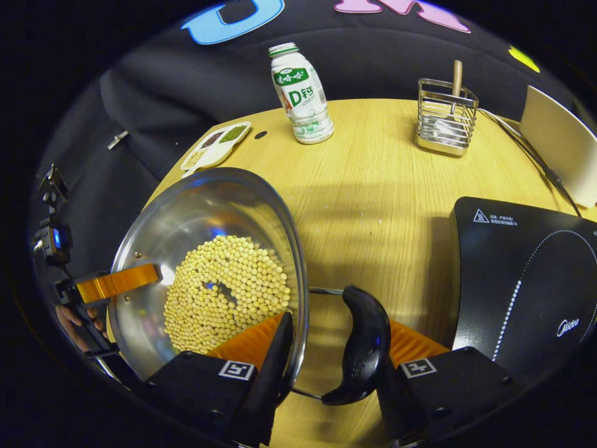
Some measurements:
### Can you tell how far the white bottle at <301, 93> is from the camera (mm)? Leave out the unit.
220

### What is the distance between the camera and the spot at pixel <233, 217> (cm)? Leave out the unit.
20.2

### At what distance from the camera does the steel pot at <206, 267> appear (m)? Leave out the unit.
0.204

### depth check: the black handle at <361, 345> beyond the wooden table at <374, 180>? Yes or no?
No

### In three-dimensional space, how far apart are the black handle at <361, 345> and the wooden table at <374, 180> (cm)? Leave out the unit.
19.6

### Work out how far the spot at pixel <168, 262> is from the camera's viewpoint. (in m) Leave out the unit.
0.215

